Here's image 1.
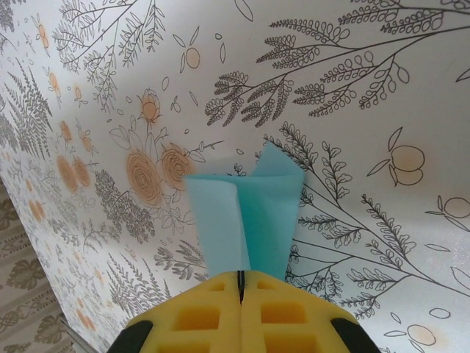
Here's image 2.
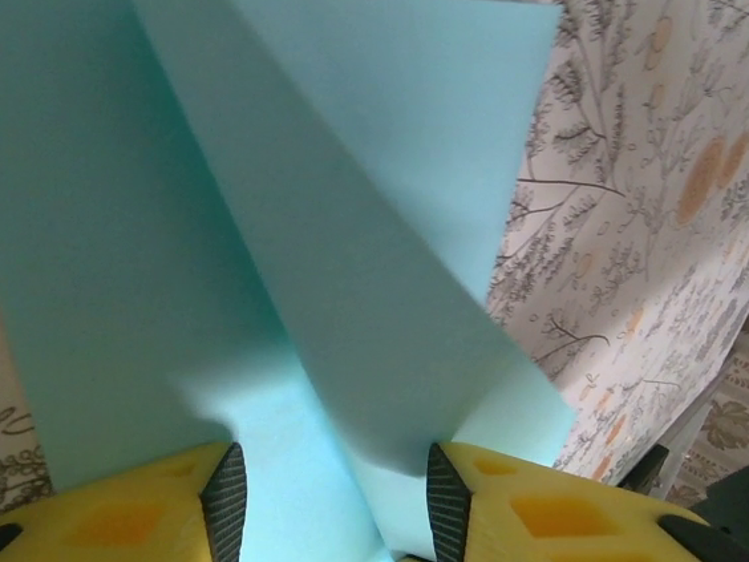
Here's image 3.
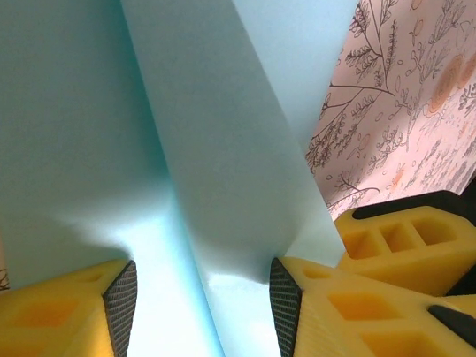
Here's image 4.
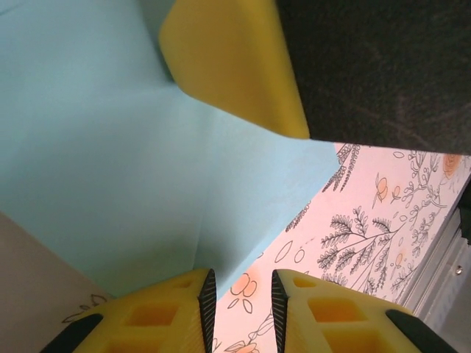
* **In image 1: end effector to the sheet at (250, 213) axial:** 2.0 inches.
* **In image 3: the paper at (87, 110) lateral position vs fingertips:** Left by 0.9 inches.
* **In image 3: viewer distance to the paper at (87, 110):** 2.6 inches.
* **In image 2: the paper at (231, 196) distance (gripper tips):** 2.1 inches.
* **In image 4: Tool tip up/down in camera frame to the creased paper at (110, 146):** Up.
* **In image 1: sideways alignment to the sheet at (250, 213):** Right by 0.2 inches.
